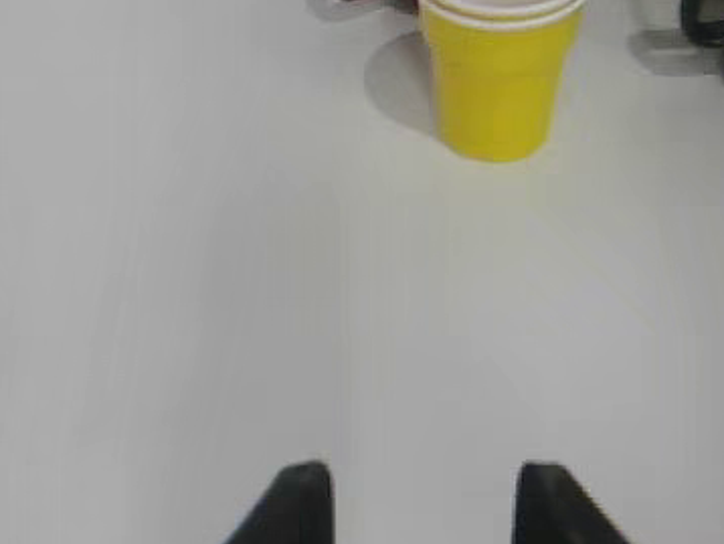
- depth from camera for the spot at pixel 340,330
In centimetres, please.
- 36.1 centimetres
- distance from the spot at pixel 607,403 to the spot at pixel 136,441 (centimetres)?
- 15.8 centimetres
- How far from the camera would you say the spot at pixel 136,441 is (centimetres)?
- 33.5 centimetres
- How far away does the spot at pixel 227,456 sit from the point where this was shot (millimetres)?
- 329 millimetres
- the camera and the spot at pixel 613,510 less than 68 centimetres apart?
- Yes
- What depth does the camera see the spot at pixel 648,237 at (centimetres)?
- 38.3 centimetres
